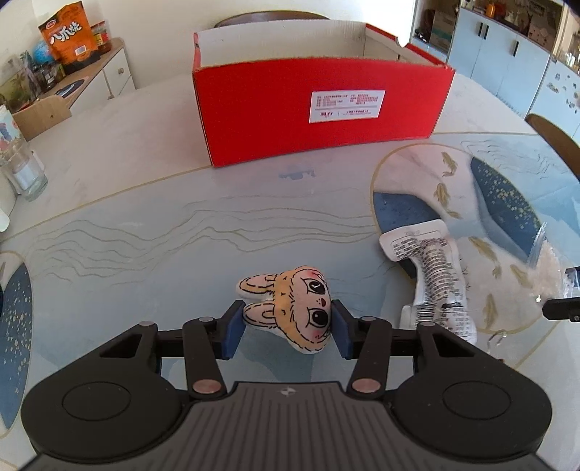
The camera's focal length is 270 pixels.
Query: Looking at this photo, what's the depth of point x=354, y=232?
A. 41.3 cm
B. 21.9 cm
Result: B
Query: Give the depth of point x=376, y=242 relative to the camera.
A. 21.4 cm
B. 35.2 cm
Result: A
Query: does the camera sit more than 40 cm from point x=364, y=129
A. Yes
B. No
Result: B
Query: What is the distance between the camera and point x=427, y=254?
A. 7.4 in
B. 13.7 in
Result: A
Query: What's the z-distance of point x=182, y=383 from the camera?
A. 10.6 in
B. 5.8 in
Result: B
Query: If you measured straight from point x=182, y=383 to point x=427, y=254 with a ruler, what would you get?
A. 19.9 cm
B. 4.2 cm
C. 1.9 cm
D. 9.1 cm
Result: A
